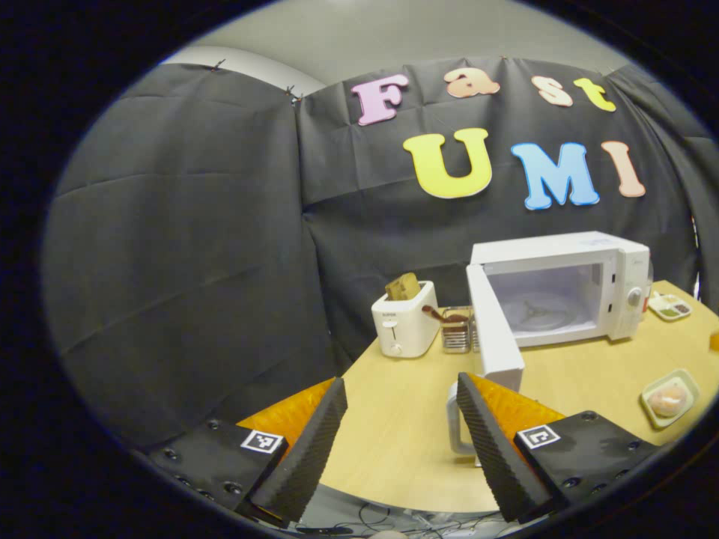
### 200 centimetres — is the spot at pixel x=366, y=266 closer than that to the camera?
Yes

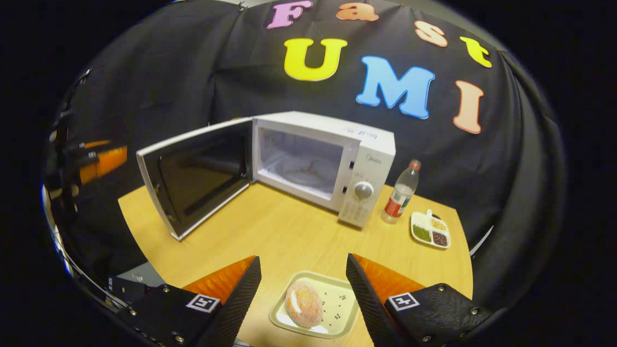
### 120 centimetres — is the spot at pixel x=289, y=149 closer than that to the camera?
Yes

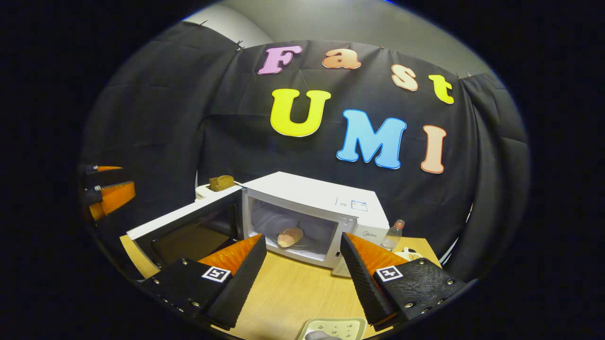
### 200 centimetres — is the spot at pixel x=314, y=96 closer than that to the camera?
Yes

